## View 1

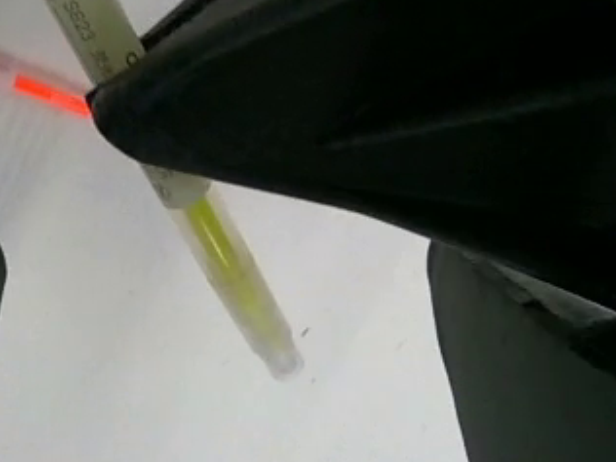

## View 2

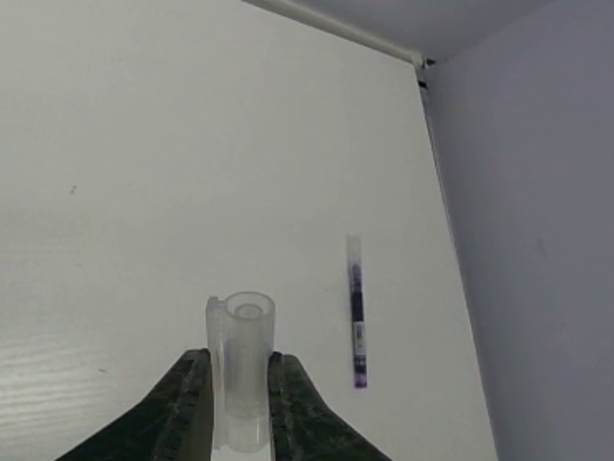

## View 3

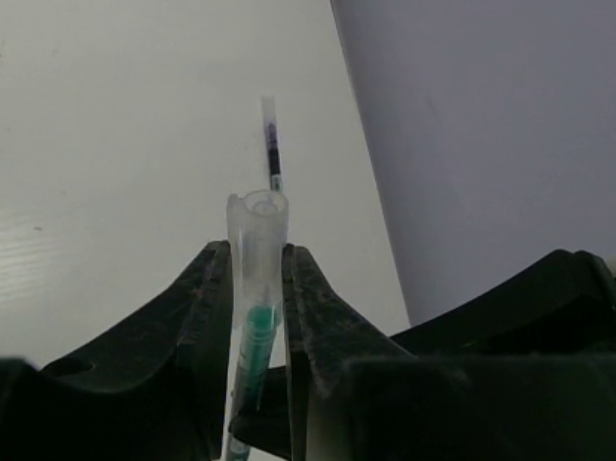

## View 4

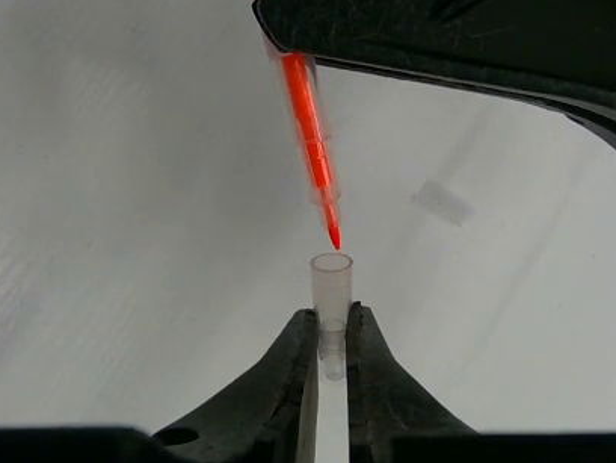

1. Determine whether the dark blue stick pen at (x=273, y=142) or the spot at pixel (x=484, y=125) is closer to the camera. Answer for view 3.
the dark blue stick pen at (x=273, y=142)
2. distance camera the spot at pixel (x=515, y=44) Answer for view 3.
approximately 67.2 centimetres
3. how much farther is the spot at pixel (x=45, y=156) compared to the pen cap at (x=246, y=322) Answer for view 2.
approximately 26.6 centimetres
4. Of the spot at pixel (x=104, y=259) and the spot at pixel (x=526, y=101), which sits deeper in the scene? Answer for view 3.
the spot at pixel (x=526, y=101)
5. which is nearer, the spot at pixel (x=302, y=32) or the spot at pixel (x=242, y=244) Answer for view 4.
the spot at pixel (x=302, y=32)
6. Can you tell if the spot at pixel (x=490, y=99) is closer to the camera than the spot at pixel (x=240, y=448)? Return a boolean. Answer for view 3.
false
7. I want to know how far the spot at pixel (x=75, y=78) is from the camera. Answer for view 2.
approximately 44.5 centimetres
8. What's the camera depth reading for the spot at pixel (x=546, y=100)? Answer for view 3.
approximately 66.2 centimetres
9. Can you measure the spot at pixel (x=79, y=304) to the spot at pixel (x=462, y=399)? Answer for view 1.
approximately 19.1 centimetres
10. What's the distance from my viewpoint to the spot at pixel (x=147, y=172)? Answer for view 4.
approximately 27.5 centimetres
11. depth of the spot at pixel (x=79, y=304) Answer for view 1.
approximately 29.2 centimetres
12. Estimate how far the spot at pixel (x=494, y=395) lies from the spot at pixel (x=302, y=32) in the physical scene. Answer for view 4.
approximately 38.7 centimetres
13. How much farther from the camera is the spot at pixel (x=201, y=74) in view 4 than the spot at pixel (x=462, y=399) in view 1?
13.7 centimetres
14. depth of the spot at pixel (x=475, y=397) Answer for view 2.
approximately 69.1 centimetres
